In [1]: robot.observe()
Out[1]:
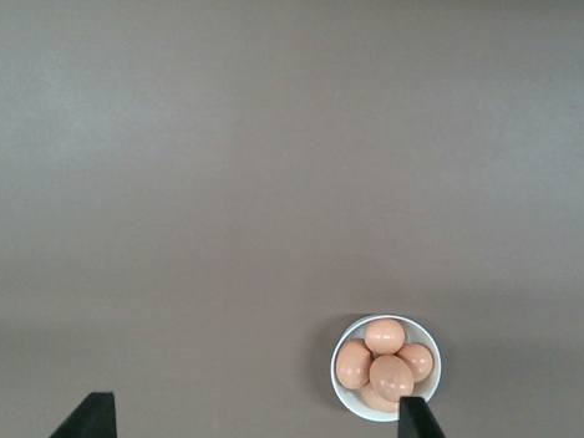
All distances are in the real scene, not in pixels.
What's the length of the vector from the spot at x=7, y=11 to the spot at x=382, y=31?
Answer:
15.8in
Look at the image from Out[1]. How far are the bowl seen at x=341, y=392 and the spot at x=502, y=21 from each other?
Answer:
17.3in
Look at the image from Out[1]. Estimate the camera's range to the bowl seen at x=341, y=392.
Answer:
20.3in
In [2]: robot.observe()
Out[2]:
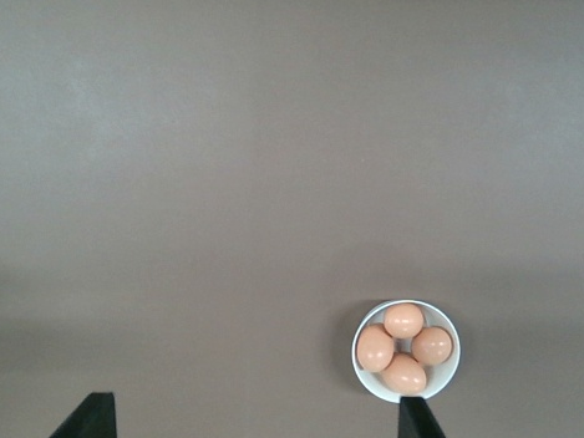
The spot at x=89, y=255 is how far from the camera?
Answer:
22.3in
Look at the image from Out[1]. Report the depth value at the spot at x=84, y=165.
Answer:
20.9in
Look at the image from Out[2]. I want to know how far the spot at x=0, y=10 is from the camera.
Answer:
21.2in
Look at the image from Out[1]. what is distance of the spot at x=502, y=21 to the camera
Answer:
20.7in
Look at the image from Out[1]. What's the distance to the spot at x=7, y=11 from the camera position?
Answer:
20.3in
